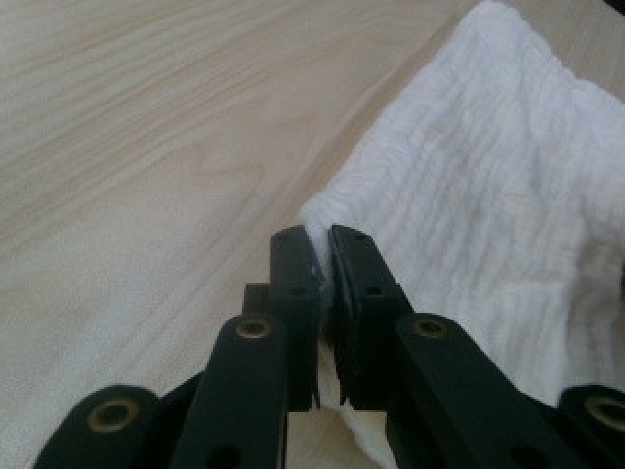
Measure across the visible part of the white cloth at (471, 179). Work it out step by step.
Real size ≈ 13.5 cm
Opposite edges: (387, 109), (618, 302)
Size in the image = √((618 - 387)² + (302 - 109)²) = 301 px
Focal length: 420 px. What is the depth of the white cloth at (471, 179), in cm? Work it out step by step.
Distance = focal length × real size / size in the image = 420 × 13.5 / 301 = 18.8 cm
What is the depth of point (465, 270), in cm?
16.4
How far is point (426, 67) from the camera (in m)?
0.218
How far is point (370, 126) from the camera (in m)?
0.197
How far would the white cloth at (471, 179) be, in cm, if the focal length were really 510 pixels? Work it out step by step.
Distance = focal length × real size / size in the image = 510 × 13.5 / 301 = 22.9 cm
